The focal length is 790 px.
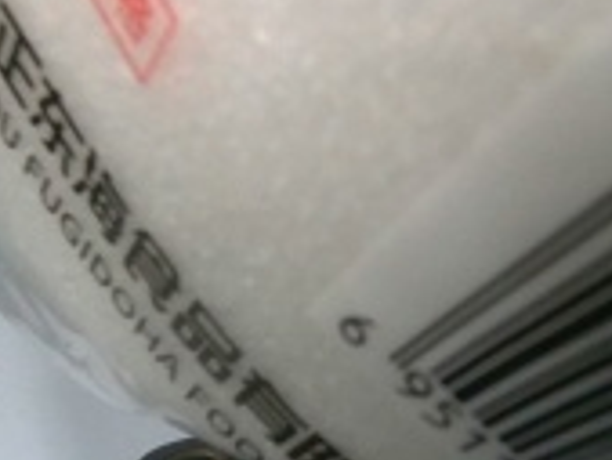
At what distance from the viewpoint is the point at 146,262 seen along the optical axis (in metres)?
0.056

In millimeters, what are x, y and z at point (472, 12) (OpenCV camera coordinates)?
(8, -11, 39)

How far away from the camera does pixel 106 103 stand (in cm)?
5.3

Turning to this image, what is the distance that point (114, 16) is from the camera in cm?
5.0

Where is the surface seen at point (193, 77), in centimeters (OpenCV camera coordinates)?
(-0.6, -0.9, 4.9)

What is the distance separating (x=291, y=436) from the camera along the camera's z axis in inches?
2.30

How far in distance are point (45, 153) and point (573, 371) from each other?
0.126 feet

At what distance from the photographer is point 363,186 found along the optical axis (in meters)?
0.045

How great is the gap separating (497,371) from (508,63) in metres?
0.019

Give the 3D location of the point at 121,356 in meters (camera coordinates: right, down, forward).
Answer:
(-0.014, 0.010, 0.064)

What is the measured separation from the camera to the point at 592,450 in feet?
0.160

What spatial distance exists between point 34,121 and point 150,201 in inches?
0.42

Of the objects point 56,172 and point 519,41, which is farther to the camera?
point 56,172

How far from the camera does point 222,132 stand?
0.161 ft

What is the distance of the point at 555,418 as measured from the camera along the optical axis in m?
0.048

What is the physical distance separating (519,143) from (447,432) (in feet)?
0.071

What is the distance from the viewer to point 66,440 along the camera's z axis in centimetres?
19.8
